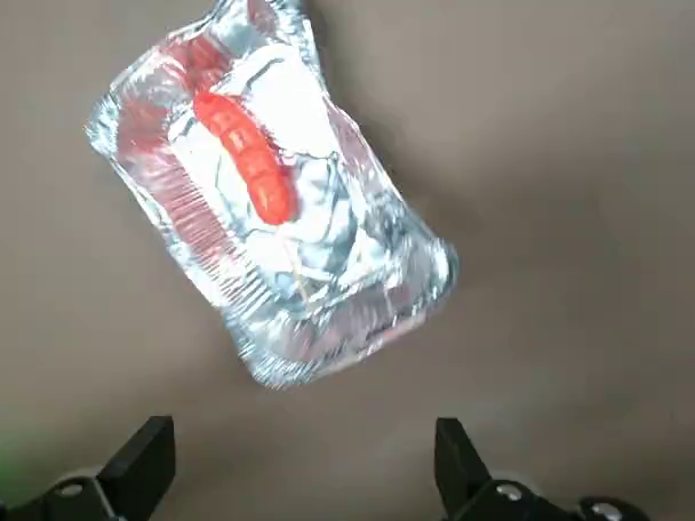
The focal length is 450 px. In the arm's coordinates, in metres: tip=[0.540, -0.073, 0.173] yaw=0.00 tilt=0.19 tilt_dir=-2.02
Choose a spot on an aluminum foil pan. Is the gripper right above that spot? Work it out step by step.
Aluminum foil pan: pixel (341, 275)
Going straight down, the gripper lands at: (343, 280)
Offset right in the picture ≈ -0.002 m
Offset up in the picture ≈ 0.003 m
Picture right, in the arm's axes = (cos(yaw), sin(yaw)) = (cos(0.00), sin(0.00)) = (1.000, 0.000)
Picture up, in the arm's axes = (-sin(yaw), cos(yaw)) = (0.000, 1.000)
Move = offset right * picture right + offset up * picture up = -0.002 * (1.000, 0.000) + 0.003 * (0.000, 1.000) = (-0.002, 0.003) m
Goal = tip + move = (0.540, -0.073) + (-0.002, 0.003) = (0.538, -0.070) m
Distance to move = sqrt((-0.002)^2 + 0.003^2) = 0.004 m
Lined up (within 0.02 m)? 0.004 < 0.02, so yes
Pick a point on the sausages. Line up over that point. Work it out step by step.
Sausages: pixel (244, 155)
Going straight down, the gripper lands at: (343, 280)
Offset right in the picture ≈ -0.067 m
Offset up in the picture ≈ 0.087 m
Picture right, in the arm's axes = (cos(yaw), sin(yaw)) = (cos(0.00), sin(0.00)) = (1.000, 0.000)
Picture up, in the arm's axes = (-sin(yaw), cos(yaw)) = (0.000, 1.000)
Move = offset right * picture right + offset up * picture up = -0.067 * (1.000, 0.000) + 0.087 * (0.000, 1.000) = (-0.067, 0.087) m
Goal = tip + move = (0.540, -0.073) + (-0.067, 0.087) = (0.473, 0.014) m
Distance to move = sqrt((-0.067)^2 + 0.087^2) = 0.110 m
Lined up before the move (within 0.02 m)? 0.110 >= 0.02, so no
